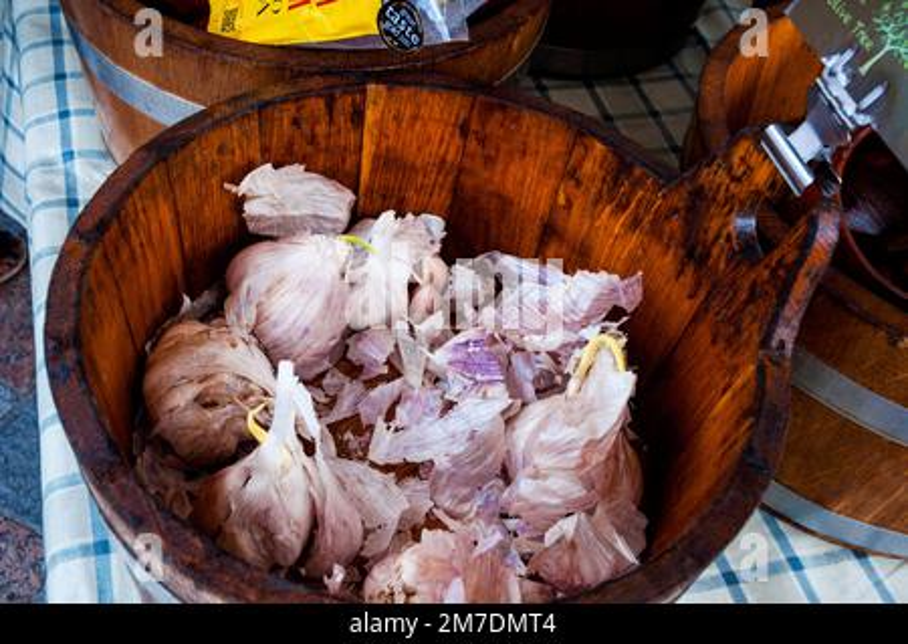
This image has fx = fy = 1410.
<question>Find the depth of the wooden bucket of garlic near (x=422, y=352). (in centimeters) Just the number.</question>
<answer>58.0</answer>
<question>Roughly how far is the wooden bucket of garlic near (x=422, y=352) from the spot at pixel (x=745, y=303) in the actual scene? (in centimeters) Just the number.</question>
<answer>13.6</answer>
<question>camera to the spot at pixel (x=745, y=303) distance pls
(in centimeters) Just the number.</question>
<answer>52.2</answer>
